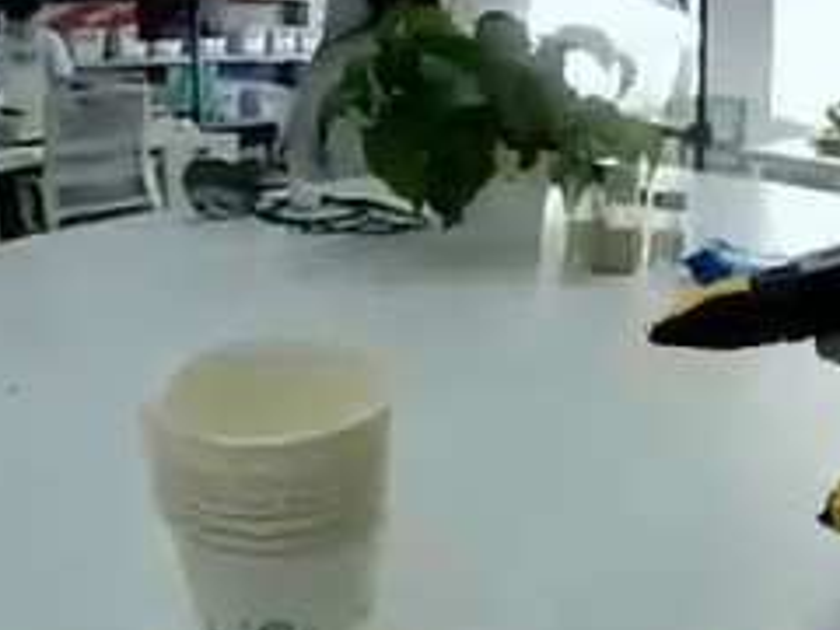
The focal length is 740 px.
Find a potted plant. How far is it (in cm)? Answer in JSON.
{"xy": [456, 110], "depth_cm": 74.0}
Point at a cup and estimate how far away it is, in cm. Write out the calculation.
Location: (271, 530)
Opposite edges: (162, 516), (383, 516)
Apparent size = 383 - 162 = 221 px
Actual size ≈ 6.4 cm
Distance from the camera = focal length * actual size / apparent size = 740 * 6.4 / 221 = 21.4 cm
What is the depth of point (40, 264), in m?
0.895
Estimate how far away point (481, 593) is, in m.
0.303
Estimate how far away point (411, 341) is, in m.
0.601
